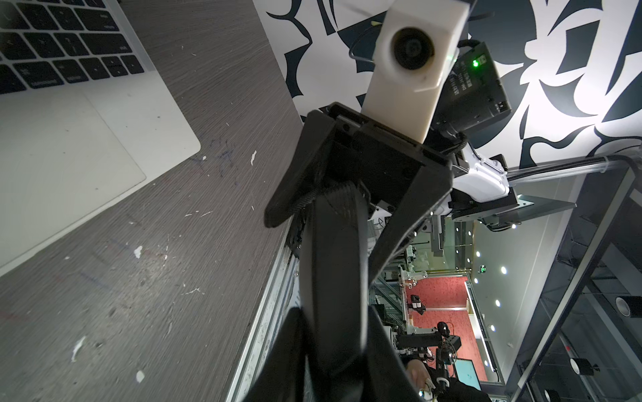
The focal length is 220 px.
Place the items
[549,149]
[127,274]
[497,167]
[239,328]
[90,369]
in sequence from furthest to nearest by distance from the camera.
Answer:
[549,149], [497,167], [239,328], [127,274], [90,369]

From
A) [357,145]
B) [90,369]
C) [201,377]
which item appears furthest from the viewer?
[201,377]

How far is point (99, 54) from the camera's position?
0.210m

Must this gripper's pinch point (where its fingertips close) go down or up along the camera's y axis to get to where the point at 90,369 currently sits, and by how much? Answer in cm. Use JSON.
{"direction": "down", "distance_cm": 8.0}

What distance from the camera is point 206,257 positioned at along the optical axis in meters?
0.293

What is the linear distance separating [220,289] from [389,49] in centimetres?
32.5

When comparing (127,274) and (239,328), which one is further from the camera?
(239,328)

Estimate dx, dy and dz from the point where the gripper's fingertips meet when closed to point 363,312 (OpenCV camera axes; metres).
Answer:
(0.010, -0.019, -0.032)

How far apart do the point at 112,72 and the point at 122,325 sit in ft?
0.729

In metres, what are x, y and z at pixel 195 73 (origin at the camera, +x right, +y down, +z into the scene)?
(-0.190, -0.161, 0.323)

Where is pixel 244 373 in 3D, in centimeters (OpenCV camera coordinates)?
(-11.9, 24.2, 32.2)

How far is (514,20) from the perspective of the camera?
1.677ft

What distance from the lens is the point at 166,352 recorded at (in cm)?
23.1

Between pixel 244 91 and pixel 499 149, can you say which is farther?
pixel 499 149

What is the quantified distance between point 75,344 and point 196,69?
1.036ft

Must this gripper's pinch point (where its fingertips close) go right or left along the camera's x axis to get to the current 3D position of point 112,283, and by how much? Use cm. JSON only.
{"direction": "left", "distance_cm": 19.1}

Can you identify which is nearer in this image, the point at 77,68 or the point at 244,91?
the point at 77,68

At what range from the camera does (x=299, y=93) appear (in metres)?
0.700

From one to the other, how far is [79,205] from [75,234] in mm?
22

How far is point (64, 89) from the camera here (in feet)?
0.603

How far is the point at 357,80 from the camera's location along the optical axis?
652mm

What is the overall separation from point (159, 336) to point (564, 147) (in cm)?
100.5

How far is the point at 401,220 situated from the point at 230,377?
1.073 feet

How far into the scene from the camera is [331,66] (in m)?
0.641

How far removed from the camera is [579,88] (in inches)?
22.28

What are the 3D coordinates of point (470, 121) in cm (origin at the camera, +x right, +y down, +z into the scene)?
(12.0, -5.6, 18.8)

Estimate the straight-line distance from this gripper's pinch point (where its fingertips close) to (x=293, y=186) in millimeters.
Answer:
68
